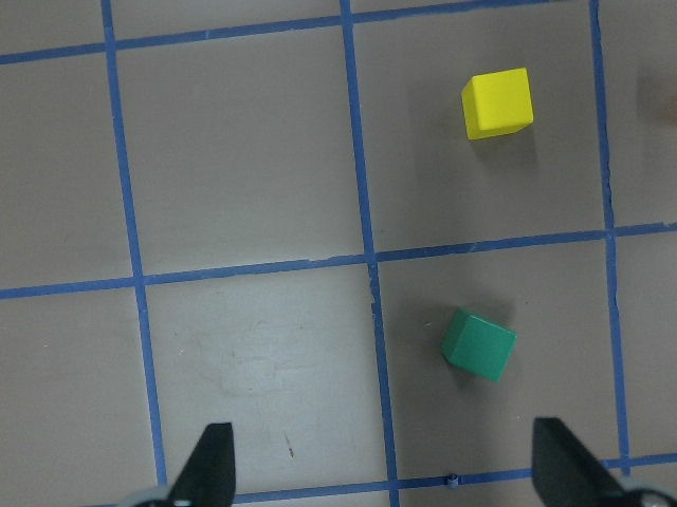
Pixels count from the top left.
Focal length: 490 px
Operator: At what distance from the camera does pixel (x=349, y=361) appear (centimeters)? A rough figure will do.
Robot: That's 50 cm.
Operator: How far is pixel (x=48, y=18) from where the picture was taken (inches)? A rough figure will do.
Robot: About 19 in from the camera.
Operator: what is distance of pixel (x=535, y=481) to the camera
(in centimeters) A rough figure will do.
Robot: I'd estimate 14 cm.
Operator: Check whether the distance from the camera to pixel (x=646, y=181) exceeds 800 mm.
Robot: No.
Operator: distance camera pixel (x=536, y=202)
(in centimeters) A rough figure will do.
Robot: Close to 49 cm.
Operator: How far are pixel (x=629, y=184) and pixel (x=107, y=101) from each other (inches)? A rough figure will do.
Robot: approx 21 in
